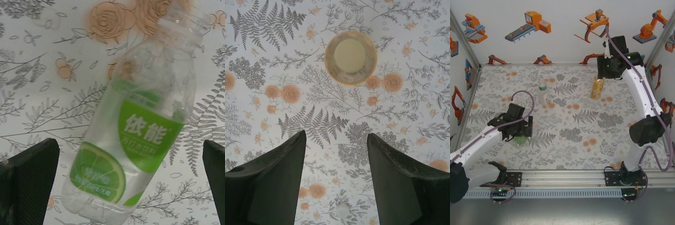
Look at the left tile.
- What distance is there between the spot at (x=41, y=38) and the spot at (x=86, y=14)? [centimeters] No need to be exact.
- 4 cm.
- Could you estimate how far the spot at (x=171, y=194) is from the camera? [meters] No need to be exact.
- 0.23 m.
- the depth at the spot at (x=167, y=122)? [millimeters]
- 145 mm.
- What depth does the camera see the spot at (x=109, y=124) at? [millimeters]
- 149 mm.
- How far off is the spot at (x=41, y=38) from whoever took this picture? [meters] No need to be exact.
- 0.19 m.
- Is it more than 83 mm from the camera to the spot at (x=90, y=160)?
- Yes.
